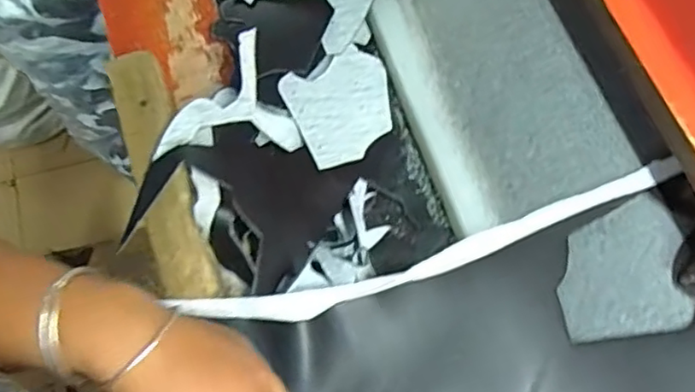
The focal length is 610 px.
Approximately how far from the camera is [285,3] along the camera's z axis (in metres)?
0.586

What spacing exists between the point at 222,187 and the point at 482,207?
0.208 m

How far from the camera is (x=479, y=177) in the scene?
1.665 ft

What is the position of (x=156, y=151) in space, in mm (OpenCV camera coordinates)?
(-148, -34, 475)

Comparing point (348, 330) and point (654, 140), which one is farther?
point (654, 140)

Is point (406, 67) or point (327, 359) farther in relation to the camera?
point (406, 67)

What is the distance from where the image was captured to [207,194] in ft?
1.509

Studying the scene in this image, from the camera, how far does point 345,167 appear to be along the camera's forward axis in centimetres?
52.3

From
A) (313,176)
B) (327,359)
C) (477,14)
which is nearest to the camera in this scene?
(327,359)

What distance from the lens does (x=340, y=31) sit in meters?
0.580

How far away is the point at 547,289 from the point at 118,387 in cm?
31.5

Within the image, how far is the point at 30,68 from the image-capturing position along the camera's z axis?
948 millimetres

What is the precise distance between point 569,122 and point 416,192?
5.72 inches

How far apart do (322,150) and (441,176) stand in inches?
4.09

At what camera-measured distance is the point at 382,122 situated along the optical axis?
0.557m

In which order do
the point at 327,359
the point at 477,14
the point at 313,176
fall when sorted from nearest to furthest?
the point at 327,359
the point at 313,176
the point at 477,14

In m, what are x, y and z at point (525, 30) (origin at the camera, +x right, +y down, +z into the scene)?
(0.165, -0.153, 0.566)

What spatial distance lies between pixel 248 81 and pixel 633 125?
33.8 centimetres

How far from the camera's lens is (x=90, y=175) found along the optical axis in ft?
5.127

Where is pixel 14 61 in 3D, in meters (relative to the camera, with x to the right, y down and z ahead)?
(-0.510, -0.207, 0.941)

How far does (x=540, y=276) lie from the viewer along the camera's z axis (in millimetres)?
478

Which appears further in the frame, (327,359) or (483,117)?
(483,117)

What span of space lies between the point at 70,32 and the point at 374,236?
577mm
